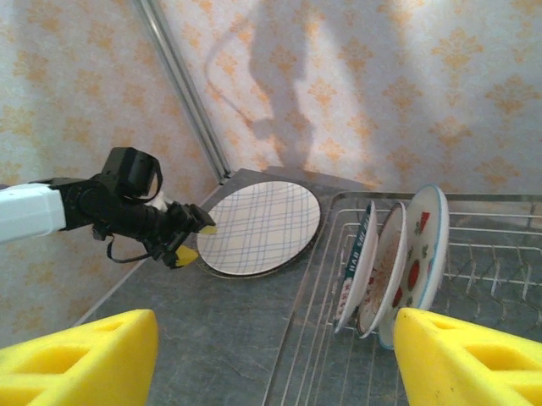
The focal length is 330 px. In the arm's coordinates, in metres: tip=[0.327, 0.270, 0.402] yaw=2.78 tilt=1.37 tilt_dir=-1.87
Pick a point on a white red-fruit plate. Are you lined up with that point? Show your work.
White red-fruit plate: pixel (421, 245)
Where the gripper would land if it went straight down: below the picture
Error right in the picture: about 0.117 m
Error up in the picture: about 0.236 m
Picture right, in the arm's axes = (cos(yaw), sin(yaw)) = (cos(2.78), sin(2.78)) = (-0.935, 0.354)
Picture up, in the arm's axes = (-sin(yaw), cos(yaw)) = (-0.354, -0.935)
Move = error right * picture right + error up * picture up = 0.117 * (-0.935, 0.354) + 0.236 * (-0.354, -0.935) = (-0.193, -0.179) m
Goal = tip + move = (0.327, 0.270) + (-0.193, -0.179) = (0.134, 0.091) m
Distance to move = sqrt((-0.193)^2 + (-0.179)^2) = 0.263 m
Lined up (within 0.02 m)? 0.263 >= 0.02, so no
